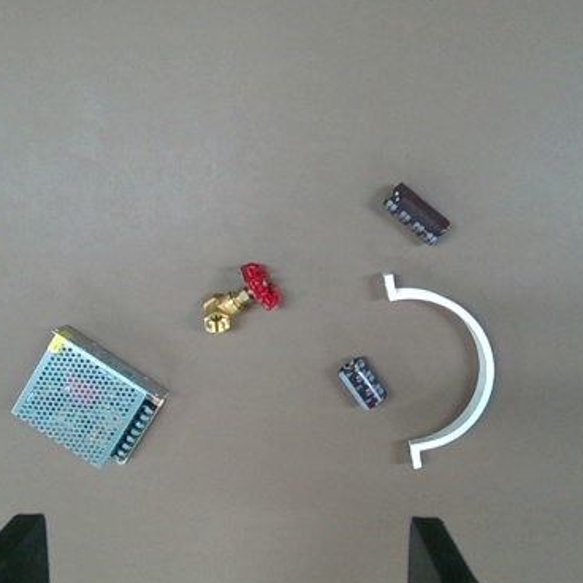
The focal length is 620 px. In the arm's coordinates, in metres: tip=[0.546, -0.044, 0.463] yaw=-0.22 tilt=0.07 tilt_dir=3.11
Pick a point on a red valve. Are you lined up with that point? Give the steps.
Red valve: at (263, 292)
Where the gripper would land: (289, 332)
Error right in the image ≈ -0.022 m
Error up in the image ≈ 0.044 m
Image right, in the arm's axes = (cos(yaw), sin(yaw)) = (cos(-0.22), sin(-0.22)) = (0.976, -0.218)
Image up, in the arm's axes = (-sin(yaw), cos(yaw)) = (0.218, 0.976)
Move = error right · image right + error up · image up = -0.022 · (0.976, -0.218) + 0.044 · (0.218, 0.976) = (-0.012, 0.048) m
New position = tip + move = (0.546, -0.044) + (-0.012, 0.048) = (0.534, 0.004) m
Length of the move = √((-0.012)² + 0.048²) = 0.049 m
Lined up (within 0.02 m)? 0.049 ≥ 0.02, so no
